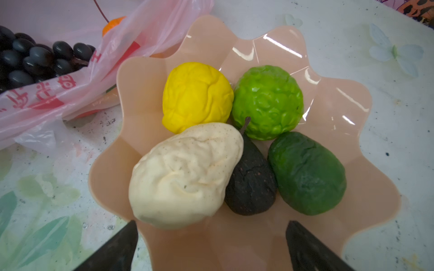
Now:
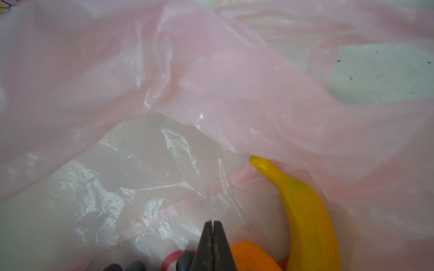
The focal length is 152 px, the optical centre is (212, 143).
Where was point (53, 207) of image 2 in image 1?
out of view
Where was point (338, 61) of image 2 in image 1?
out of view
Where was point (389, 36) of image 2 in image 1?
out of view
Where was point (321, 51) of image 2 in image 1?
out of view
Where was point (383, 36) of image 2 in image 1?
out of view
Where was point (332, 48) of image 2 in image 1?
out of view
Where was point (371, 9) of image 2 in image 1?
out of view
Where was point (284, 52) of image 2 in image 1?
out of view
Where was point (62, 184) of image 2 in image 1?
out of view
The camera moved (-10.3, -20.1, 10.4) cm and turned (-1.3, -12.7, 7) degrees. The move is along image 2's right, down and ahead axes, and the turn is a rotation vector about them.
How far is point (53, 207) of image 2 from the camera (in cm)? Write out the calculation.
Match in image 1: out of view, so can't triangulate
Depth: about 18.3 cm
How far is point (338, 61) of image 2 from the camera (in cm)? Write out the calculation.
Match in image 1: out of view, so can't triangulate
Depth: about 17.0 cm
